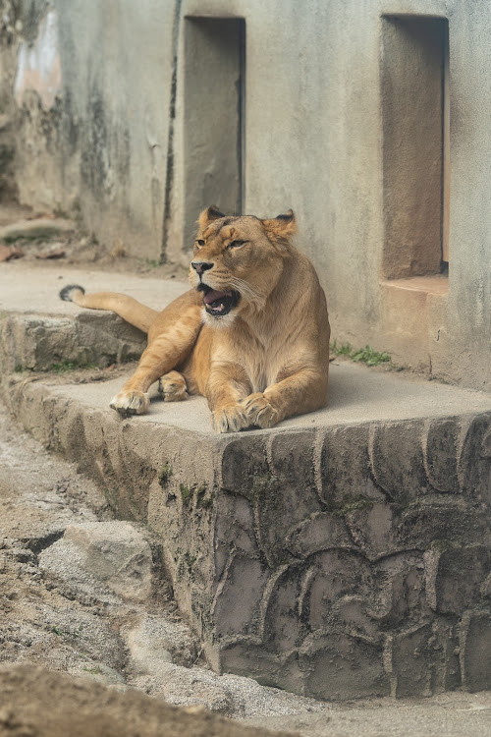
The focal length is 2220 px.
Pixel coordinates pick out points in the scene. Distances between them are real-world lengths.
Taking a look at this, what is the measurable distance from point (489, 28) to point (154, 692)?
3.69 m

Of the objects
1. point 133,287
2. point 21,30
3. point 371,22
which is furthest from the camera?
point 21,30

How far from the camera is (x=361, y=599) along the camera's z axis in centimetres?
1004

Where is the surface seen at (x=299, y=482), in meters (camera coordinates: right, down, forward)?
(0.23, 0.50, 9.63)

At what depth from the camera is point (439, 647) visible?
1041 cm

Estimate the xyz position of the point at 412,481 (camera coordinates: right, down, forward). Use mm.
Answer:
(755, 507, 10016)

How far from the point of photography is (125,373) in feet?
42.5

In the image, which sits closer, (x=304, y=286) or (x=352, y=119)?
(x=304, y=286)

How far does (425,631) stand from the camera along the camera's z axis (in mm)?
10352

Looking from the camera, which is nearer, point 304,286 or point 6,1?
point 304,286

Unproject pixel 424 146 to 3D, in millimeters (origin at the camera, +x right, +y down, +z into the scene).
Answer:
(985, -1217, 12211)

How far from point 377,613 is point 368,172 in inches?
124

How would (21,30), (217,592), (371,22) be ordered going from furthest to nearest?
(21,30) > (371,22) > (217,592)

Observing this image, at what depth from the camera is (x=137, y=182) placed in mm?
16969

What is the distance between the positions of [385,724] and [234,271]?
2.40 m

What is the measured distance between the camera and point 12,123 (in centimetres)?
2106

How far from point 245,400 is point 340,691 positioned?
144 cm

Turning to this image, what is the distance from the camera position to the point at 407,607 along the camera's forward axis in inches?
404

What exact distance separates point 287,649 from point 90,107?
905 cm

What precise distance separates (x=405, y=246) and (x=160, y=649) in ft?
12.7

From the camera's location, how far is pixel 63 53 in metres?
18.8

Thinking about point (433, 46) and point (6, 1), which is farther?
point (6, 1)

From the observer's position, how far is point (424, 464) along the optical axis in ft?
32.8
